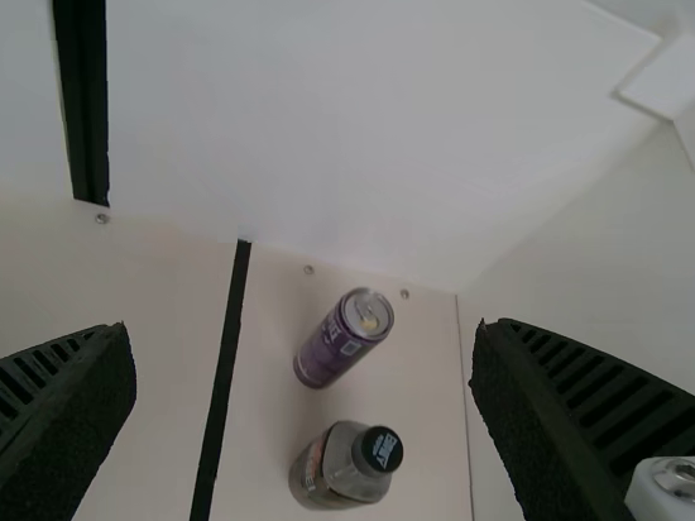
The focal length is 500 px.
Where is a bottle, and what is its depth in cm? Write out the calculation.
Pixel: (343, 471)
Edge pixels: (346, 421), (346, 507)
Size in pixels = 507 - 421 = 86 px
True size: about 7.5 cm
Depth = focal length * true size / size in pixels = 500 * 7.5 / 86 = 43.6 cm
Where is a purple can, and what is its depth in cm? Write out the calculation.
Pixel: (356, 325)
Edge pixels: (324, 320), (360, 357)
Size in pixels = sqrt((360 - 324)^2 + (357 - 320)^2) = 52 px
True size: about 5.1 cm
Depth = focal length * true size / size in pixels = 500 * 5.1 / 52 = 49.0 cm
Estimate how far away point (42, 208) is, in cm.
56.0
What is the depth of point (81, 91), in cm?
44.8
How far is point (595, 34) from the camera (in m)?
0.386
